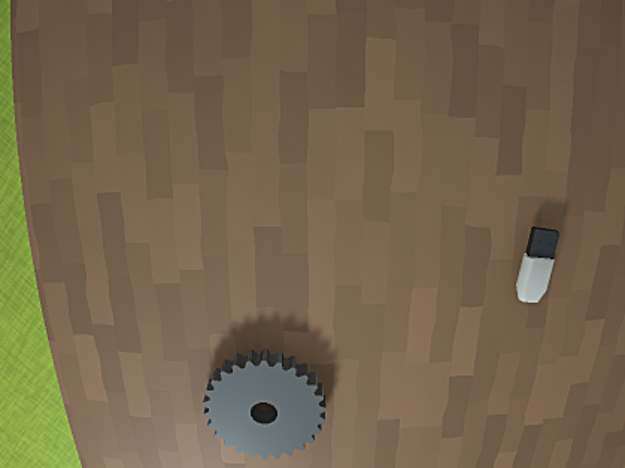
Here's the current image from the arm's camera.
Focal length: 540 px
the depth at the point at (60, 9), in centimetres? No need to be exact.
19

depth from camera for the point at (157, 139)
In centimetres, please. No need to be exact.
20

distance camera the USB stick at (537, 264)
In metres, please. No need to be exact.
0.21

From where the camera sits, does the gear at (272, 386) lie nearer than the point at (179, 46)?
No.

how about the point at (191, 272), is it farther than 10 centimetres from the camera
Yes.

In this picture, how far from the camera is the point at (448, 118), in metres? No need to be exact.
0.20

